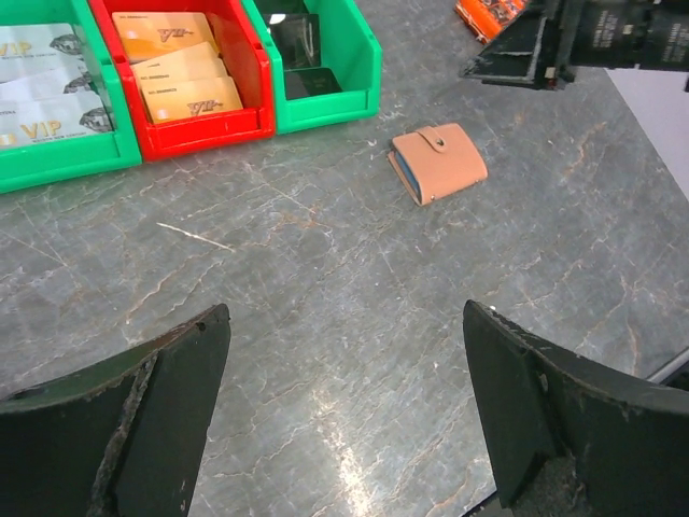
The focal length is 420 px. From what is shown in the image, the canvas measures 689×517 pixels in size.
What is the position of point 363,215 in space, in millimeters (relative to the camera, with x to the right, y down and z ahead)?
(13, -45, 438)

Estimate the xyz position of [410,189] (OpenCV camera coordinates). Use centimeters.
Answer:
(6.7, -7.9, 47.2)

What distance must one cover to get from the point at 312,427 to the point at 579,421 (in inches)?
11.98

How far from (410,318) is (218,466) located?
21.2 centimetres

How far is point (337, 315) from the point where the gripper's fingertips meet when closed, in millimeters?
244

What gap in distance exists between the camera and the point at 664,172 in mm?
671

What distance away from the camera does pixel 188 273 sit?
35.6 centimetres

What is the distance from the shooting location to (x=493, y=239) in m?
0.49

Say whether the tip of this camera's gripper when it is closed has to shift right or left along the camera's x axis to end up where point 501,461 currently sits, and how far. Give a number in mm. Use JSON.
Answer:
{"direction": "right", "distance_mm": 43}

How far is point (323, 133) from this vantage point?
45.7 cm

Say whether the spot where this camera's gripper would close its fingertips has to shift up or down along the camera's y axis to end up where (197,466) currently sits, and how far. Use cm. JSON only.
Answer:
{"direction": "down", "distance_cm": 3.9}

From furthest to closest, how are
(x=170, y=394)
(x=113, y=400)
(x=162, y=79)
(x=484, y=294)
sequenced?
(x=484, y=294) → (x=162, y=79) → (x=170, y=394) → (x=113, y=400)

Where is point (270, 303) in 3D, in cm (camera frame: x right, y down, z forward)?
(-7.1, 3.8, 37.2)

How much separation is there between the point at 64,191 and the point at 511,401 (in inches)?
14.77

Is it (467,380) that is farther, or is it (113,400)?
(467,380)

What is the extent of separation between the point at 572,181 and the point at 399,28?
314mm

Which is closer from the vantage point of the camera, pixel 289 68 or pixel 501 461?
pixel 501 461

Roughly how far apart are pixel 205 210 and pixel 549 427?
35.0 cm

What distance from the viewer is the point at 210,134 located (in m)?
0.37

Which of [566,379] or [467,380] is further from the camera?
[467,380]

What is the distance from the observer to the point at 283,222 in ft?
1.32

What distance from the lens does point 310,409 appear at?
0.35 m

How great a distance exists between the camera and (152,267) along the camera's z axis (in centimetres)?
34.7

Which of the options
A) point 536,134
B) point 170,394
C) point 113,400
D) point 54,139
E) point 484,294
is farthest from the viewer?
point 536,134

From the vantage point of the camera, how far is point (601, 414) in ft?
0.22

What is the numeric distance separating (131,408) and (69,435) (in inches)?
0.72

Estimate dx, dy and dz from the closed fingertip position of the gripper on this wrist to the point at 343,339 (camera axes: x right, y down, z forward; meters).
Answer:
(-0.004, 0.053, 0.235)
